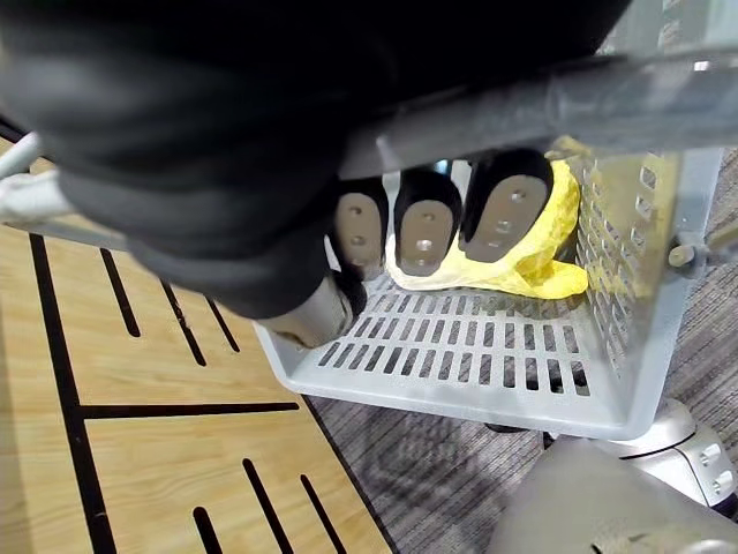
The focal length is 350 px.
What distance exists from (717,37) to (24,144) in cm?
25.0

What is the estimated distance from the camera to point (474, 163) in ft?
0.252

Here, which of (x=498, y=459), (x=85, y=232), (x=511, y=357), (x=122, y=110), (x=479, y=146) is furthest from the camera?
(x=498, y=459)

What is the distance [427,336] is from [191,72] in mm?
317

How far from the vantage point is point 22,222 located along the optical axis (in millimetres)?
100

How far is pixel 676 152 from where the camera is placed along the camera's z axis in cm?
15.9

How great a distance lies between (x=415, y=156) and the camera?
0.068 meters

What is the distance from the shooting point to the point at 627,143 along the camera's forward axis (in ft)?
0.203

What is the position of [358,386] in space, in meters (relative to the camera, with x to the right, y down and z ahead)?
(-0.002, 0.086, 0.314)

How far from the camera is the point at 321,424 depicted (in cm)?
92.7

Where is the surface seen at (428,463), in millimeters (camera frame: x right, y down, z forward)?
(166, 419, 844)

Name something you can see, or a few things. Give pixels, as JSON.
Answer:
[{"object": "pale grey slotted plastic basket", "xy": [483, 398]}]

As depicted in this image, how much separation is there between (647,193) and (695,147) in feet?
0.539

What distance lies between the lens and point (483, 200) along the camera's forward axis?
0.080 meters

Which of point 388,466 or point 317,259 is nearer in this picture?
point 317,259

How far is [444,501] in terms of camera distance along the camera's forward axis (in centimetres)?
82.8

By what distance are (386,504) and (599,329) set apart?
2.595ft

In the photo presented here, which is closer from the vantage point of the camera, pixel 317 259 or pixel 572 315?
pixel 317 259
